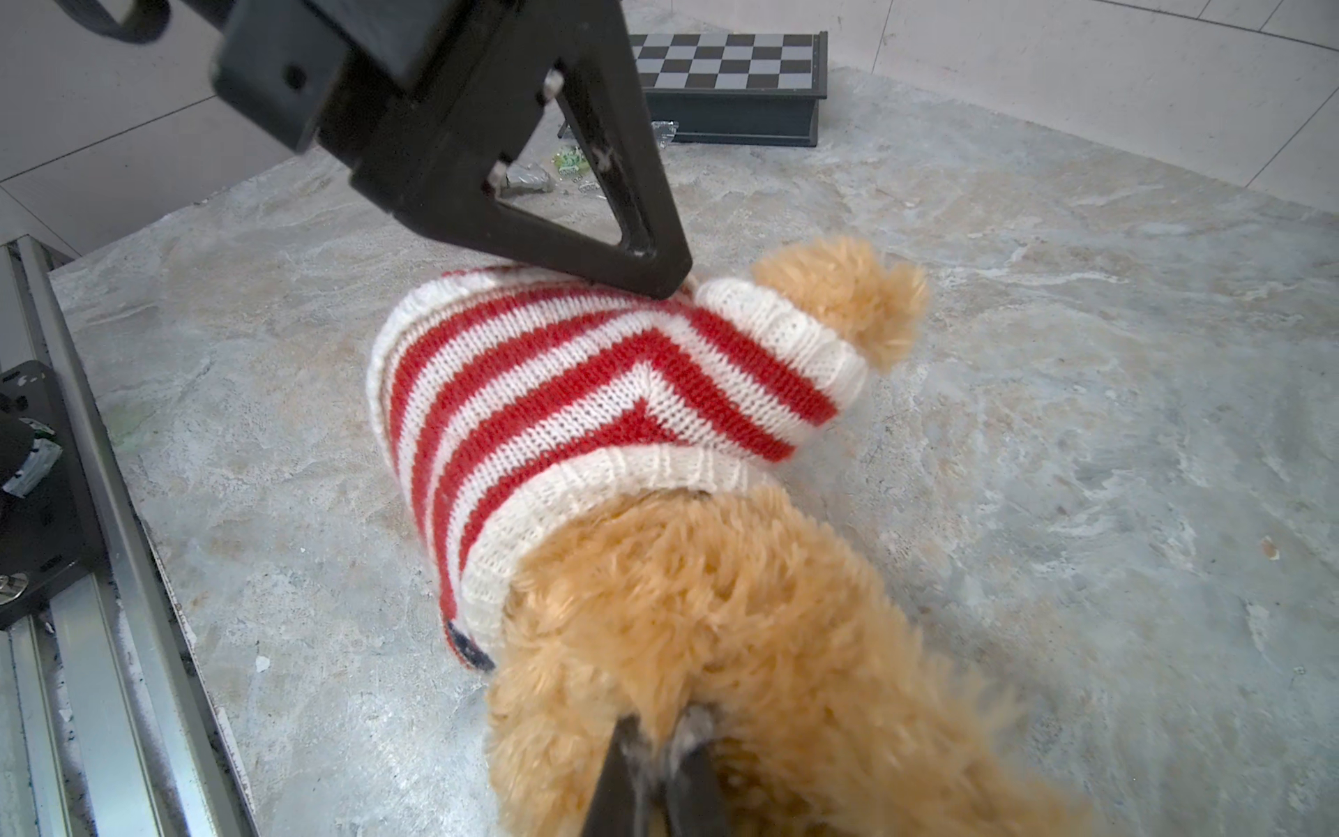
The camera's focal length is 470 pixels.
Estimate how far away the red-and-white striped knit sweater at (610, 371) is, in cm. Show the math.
Actual size ≈ 10.7 cm
Edges: (410, 508), (745, 280)
Size in pixels = √((745 − 410)² + (508 − 280)²) = 405 px
Distance from the camera = focal length × actual size / size in pixels = 470 × 10.7 / 405 = 12.4 cm
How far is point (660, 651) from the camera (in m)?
0.08
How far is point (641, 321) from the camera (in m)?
0.12
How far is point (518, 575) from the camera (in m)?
0.10
